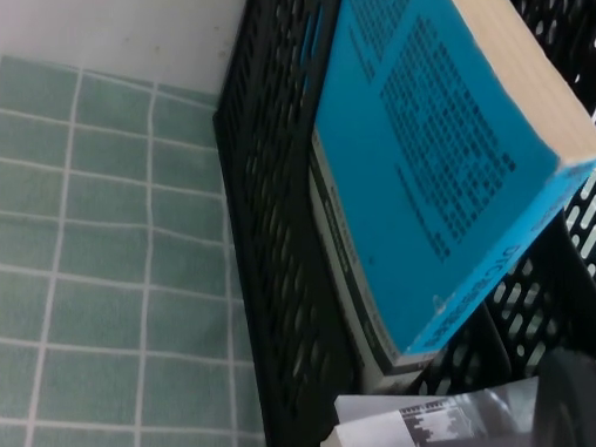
> what is distance between point x=250, y=202 and point x=479, y=421
[A] 29.0 centimetres
[B] 20.7 centimetres
B
> how far point x=120, y=405 from point x=259, y=82
[A] 4.4 centimetres
[B] 9.2 centimetres
[C] 2.1 centimetres
[D] 19.2 centimetres
D
> What distance separates point x=581, y=61 from the camera?
[A] 48.7 centimetres
[B] 28.7 centimetres
[C] 17.0 centimetres
[D] 10.0 centimetres
A
